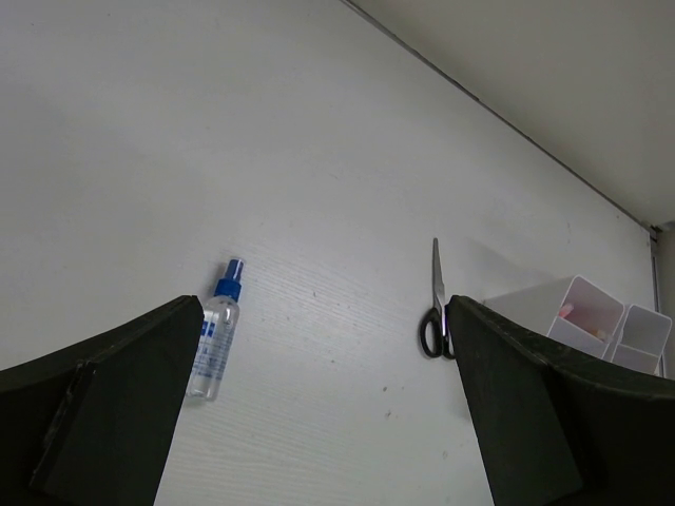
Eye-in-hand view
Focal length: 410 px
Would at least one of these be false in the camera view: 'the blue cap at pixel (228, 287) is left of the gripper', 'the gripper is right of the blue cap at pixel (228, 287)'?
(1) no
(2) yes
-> (1)
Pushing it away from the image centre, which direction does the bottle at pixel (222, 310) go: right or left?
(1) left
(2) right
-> (1)
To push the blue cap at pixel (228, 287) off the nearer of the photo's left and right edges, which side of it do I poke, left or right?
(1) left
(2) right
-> (2)
